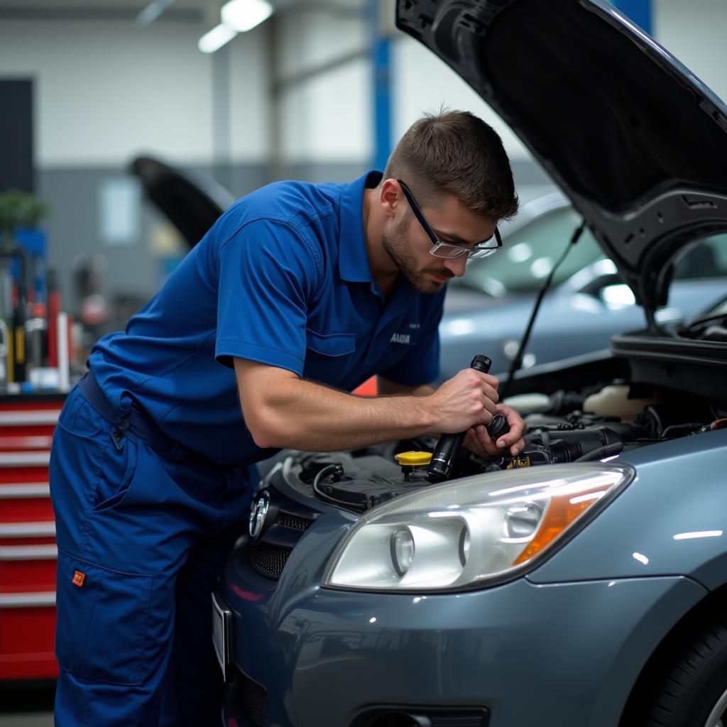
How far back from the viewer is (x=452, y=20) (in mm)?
2016

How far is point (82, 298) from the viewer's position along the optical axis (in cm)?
1174

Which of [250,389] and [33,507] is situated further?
[33,507]

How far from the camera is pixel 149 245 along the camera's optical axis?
14.1m

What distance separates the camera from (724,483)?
1.38 m

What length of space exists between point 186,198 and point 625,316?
2178mm

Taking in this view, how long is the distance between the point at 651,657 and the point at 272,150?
14.1 metres

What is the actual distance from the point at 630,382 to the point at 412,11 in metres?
1.02

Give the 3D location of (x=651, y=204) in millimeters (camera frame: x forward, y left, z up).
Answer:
(2195, -659, 363)

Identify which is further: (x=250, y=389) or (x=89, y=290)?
(x=89, y=290)

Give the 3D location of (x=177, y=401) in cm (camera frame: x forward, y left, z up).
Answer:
(183, 36, -7)

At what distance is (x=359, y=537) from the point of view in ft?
4.88

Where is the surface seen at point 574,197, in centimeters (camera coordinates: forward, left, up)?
(234, -51, 41)

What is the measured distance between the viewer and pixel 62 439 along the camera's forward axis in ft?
6.41

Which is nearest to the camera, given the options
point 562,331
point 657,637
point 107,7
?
point 657,637

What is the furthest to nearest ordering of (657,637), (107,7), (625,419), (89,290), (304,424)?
1. (107,7)
2. (89,290)
3. (625,419)
4. (304,424)
5. (657,637)

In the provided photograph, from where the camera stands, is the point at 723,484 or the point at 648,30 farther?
the point at 648,30

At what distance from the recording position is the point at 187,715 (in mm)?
2096

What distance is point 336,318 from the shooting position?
5.92 feet

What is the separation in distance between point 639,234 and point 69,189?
12854 millimetres

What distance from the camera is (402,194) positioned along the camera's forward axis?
173 cm

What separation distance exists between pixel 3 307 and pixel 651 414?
7.08ft

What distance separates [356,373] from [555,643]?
0.83 meters
